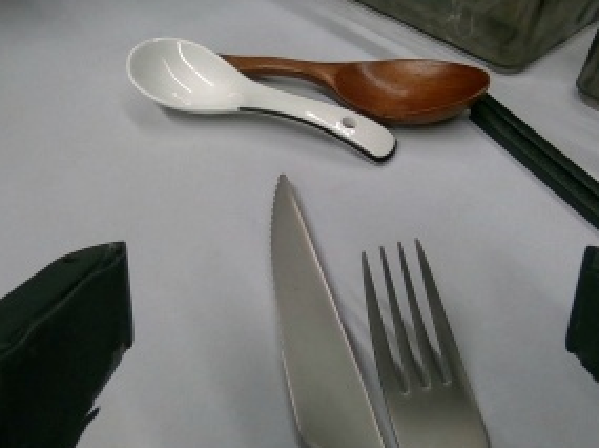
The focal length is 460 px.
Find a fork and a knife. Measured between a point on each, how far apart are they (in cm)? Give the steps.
Fork: pixel (427, 394), depth ≈ 12.5 cm
Knife: pixel (335, 417), depth ≈ 12.2 cm
Difference in the image plane ≈ 2.6 cm
Depth difference = 12.5 - 12.2 = 0.3 cm
Straight-line distance = sqrt(difference in the image plane^2 + depth difference^2) = sqrt(2.6^2 + 0.3^2) = 2.6 cm
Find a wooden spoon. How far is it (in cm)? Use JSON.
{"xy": [408, 91], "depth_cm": 18.9}
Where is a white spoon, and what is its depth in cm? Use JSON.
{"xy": [179, 72], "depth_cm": 22.2}
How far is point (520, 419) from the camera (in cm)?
11.9
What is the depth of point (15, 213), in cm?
19.4
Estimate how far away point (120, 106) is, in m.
0.234
